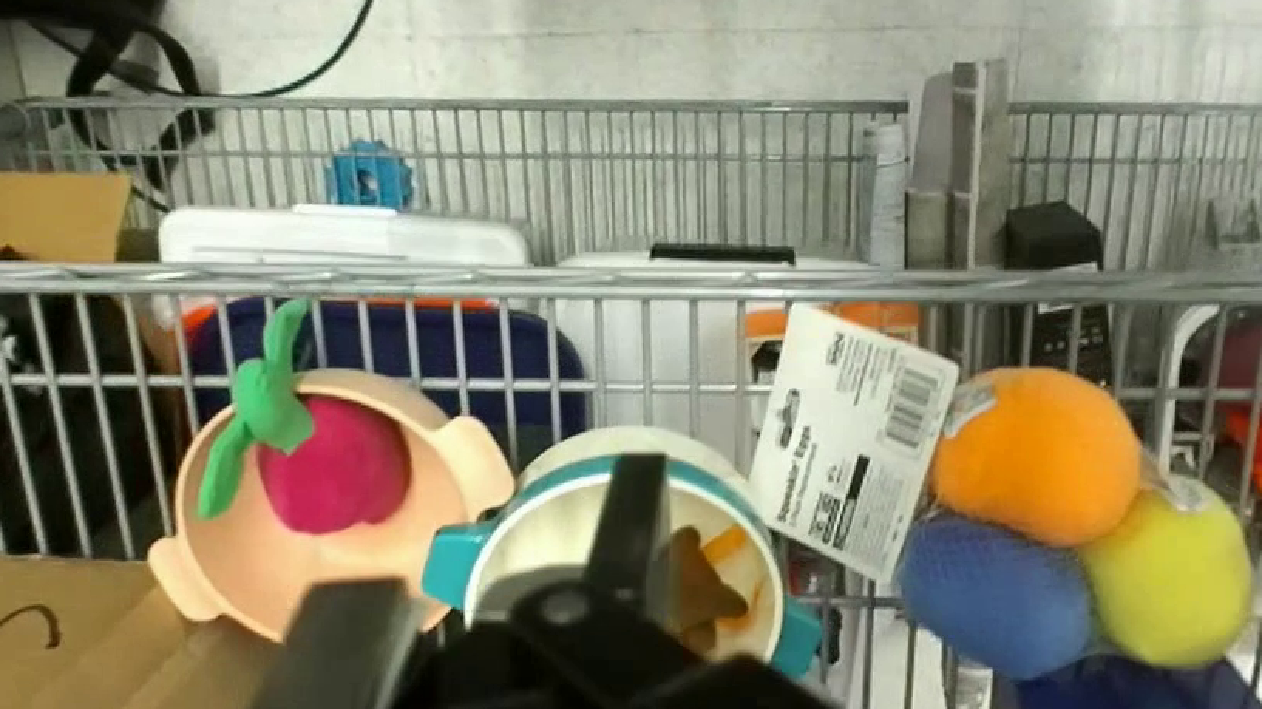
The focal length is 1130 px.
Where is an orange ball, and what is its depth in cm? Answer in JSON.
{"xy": [1038, 454], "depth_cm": 43.2}
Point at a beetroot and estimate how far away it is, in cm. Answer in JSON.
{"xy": [335, 467], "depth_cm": 43.5}
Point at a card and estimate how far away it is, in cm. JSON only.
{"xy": [851, 430], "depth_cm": 46.7}
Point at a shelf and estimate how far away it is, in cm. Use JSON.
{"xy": [658, 278], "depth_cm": 49.0}
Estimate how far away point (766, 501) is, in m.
0.487
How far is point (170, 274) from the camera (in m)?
0.486
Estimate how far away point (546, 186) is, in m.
1.100
